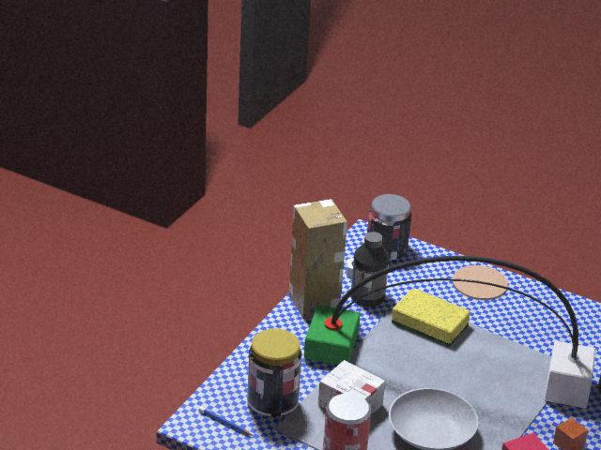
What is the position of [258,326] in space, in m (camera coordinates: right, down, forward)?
(-0.070, 0.172, 2.538)

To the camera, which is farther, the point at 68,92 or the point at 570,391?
the point at 68,92

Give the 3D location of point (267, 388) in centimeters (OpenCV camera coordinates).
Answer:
(-5.1, 25.1, 231.3)

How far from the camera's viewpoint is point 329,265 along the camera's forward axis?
99.02 inches

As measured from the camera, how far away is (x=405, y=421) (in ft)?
7.703

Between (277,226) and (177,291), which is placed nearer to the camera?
(177,291)

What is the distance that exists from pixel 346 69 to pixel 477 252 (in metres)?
1.009

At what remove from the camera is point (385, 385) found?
7.960 ft

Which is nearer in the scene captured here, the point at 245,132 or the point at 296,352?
the point at 296,352

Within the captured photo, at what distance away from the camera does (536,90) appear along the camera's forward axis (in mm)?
4677

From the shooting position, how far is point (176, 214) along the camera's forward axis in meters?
3.984

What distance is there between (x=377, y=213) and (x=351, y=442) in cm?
58.1

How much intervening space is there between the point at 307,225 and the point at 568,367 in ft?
1.561

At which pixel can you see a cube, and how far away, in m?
(570,435), 2.303 m

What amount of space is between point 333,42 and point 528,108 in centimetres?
69.2

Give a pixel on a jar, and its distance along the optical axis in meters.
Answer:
(274, 372), 2.293 meters

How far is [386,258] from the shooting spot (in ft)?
8.401

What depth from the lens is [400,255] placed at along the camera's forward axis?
8.884 ft

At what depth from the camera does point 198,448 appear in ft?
7.510
